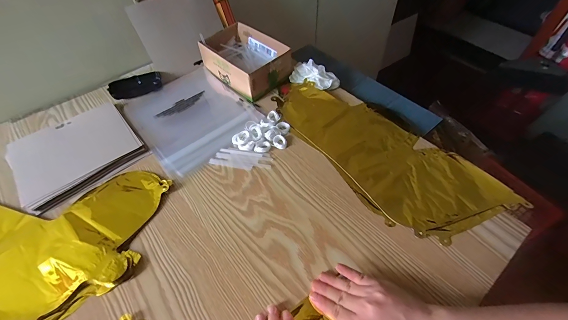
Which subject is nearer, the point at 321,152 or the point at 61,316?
the point at 61,316

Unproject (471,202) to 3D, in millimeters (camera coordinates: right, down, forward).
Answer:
(295, 67, 433)

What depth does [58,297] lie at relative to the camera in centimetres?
37.0

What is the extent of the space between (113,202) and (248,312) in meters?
0.287

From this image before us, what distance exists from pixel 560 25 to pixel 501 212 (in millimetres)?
1840

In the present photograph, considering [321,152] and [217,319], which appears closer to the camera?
[217,319]

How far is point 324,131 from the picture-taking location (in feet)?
1.752

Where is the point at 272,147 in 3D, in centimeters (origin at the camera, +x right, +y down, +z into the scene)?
(-2.1, -2.3, 51.4)

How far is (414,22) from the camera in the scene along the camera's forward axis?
6.900 feet

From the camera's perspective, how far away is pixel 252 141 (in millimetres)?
517

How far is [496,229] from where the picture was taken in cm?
40.8

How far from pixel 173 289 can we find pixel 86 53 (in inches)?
23.20

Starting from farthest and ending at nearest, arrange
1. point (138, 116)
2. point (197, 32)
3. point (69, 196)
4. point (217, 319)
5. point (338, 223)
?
point (197, 32)
point (138, 116)
point (69, 196)
point (338, 223)
point (217, 319)

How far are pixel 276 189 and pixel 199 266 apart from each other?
0.164 metres

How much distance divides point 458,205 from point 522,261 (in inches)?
23.37

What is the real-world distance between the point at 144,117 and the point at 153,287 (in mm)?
350

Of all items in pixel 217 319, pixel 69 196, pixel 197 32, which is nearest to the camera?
pixel 217 319

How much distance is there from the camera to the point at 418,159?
484 mm

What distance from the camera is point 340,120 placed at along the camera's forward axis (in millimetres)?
543

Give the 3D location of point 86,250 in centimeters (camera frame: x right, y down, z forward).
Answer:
(-28.5, 13.0, 39.9)

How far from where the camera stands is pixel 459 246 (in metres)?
0.393

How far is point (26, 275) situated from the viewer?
0.389 meters
